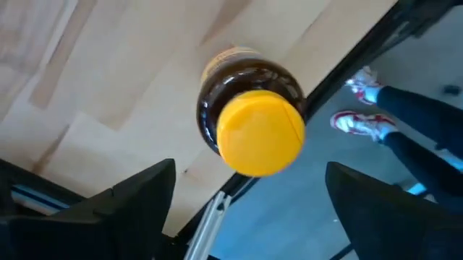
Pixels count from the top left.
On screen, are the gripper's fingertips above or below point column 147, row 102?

Below

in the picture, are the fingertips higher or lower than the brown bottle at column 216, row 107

Lower

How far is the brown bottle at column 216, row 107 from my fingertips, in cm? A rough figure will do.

Around 5 centimetres

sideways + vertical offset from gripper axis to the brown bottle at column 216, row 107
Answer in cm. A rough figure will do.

2 centimetres to the left, 2 centimetres up

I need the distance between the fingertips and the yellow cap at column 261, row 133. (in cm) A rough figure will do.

Around 2 centimetres

